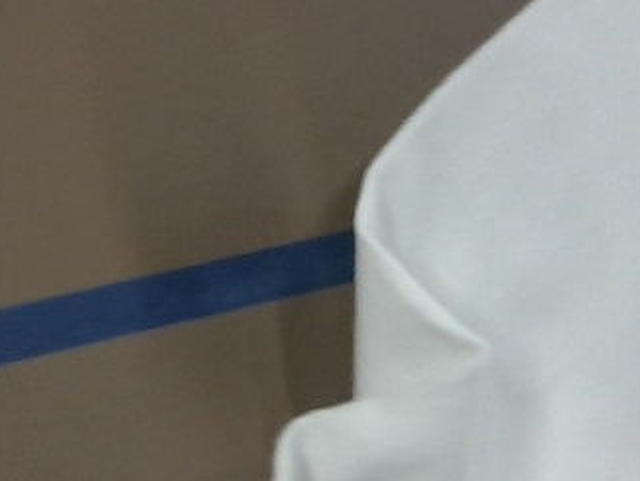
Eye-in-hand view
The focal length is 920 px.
Prompt: What's the camera depth reading for the spot at pixel 107,347? I need it in cm.
Response: approximately 15.9 centimetres

Prompt: Where along the depth axis is the spot at pixel 408,69, counting from the camera? I need it in cm.
Response: approximately 17.0 centimetres

Prompt: Tell me the distance from the viewpoint to the spot at pixel 414,150. I need it in cm.
Response: approximately 17.0 centimetres

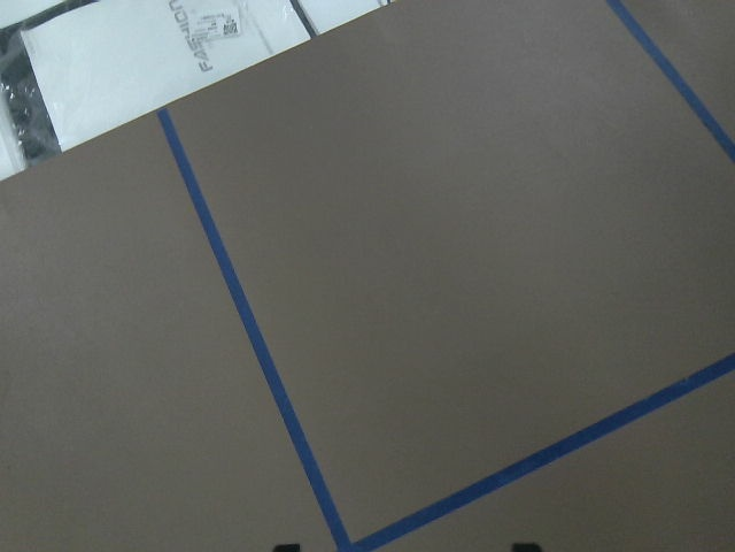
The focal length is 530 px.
Prompt: What's the camera depth reading for the spot at pixel 320,435? I need it in cm.
Response: approximately 38.5 centimetres

Prompt: Where along the depth axis is the spot at pixel 125,344, counting from the camera? I need it in cm.
Response: approximately 41.7 centimetres

Prompt: Tell me the distance from the viewpoint to the spot at pixel 401,392. I need it in cm.
Response: approximately 38.8 centimetres

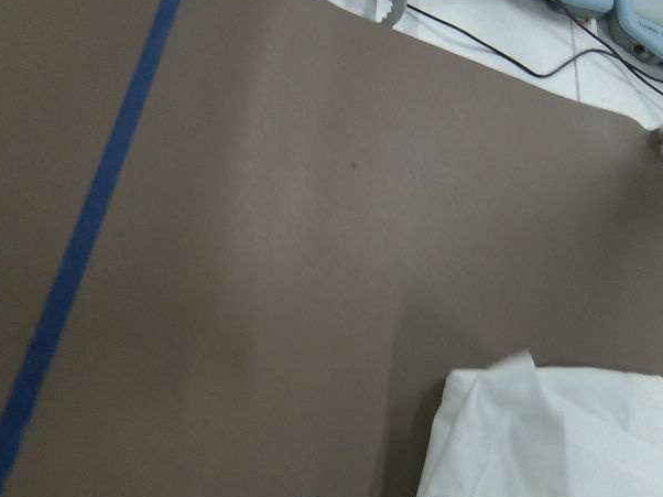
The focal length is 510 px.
Prompt: What's the camera depth reading for the spot at pixel 458,116? I need it in cm.
Response: approximately 33.8 centimetres

Prompt: Where along the depth axis is the spot at pixel 107,157, counting from the camera? I need it in cm.
Response: approximately 24.4 centimetres

Prompt: Tell me the distance from the viewpoint to the spot at pixel 187,333. I need it in cm.
Response: approximately 22.8 centimetres

